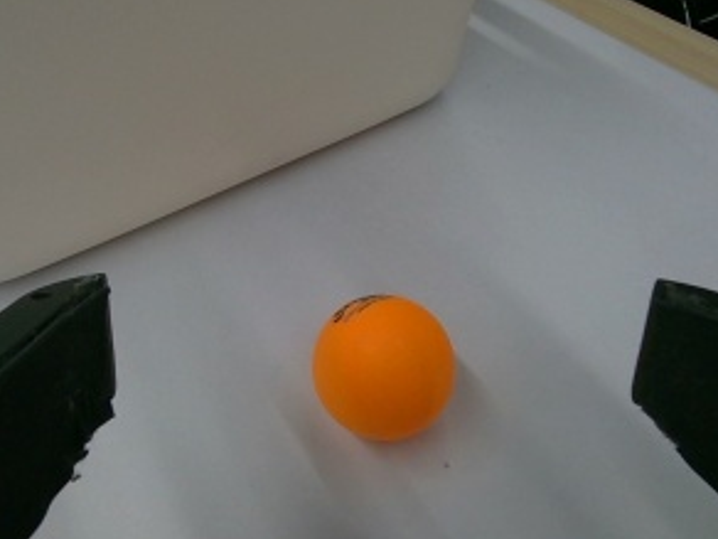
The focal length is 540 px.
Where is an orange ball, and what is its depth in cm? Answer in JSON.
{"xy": [382, 358], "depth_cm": 13.7}
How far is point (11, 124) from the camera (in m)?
0.147
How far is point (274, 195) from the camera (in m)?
0.222
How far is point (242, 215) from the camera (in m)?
0.215
